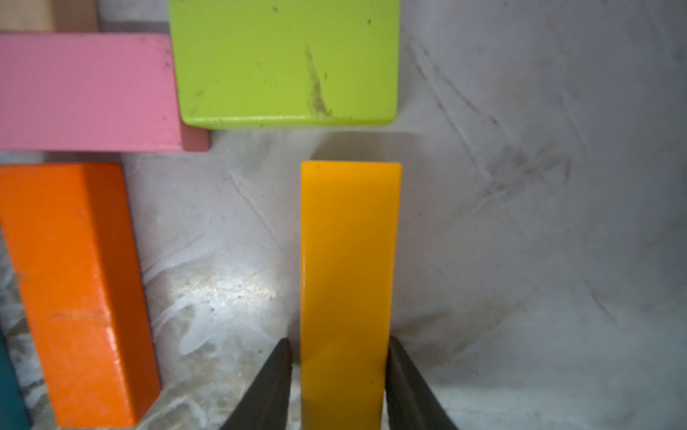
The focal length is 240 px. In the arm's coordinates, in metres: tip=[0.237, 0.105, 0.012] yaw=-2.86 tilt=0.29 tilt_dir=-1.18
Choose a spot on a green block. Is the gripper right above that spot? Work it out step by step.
Green block: at (286, 63)
Spot straight below the gripper: (339, 351)
Offset right in the image: about -0.014 m
Offset up in the image: about 0.092 m
Image right, in the arm's axes = (cos(yaw), sin(yaw)) = (cos(-2.86), sin(-2.86)) = (-0.961, -0.278)
Image up, in the arm's axes = (-sin(yaw), cos(yaw)) = (0.278, -0.961)
Move = offset right * image right + offset up * image up = -0.014 * (-0.961, -0.278) + 0.092 * (0.278, -0.961) = (0.039, -0.085) m
New position = tip + move = (0.237, 0.105) + (0.039, -0.085) = (0.276, 0.020) m
Distance to move = sqrt(0.039^2 + (-0.085)^2) = 0.094 m
Lined up (within 0.02 m)? 0.094 >= 0.02, so no
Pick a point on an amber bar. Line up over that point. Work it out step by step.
Amber bar: at (350, 279)
Spot straight below the gripper: (339, 351)
Offset right in the image: about 0.004 m
Offset up in the image: about 0.035 m
Image right, in the arm's axes = (cos(yaw), sin(yaw)) = (cos(-2.86), sin(-2.86)) = (-0.961, -0.278)
Image up, in the arm's axes = (-sin(yaw), cos(yaw)) = (0.278, -0.961)
Move = offset right * image right + offset up * image up = 0.004 * (-0.961, -0.278) + 0.035 * (0.278, -0.961) = (0.006, -0.035) m
New position = tip + move = (0.237, 0.105) + (0.006, -0.035) = (0.243, 0.070) m
Distance to move = sqrt(0.006^2 + (-0.035)^2) = 0.036 m
Lined up before the move (within 0.02 m)? 0.036 >= 0.02, so no
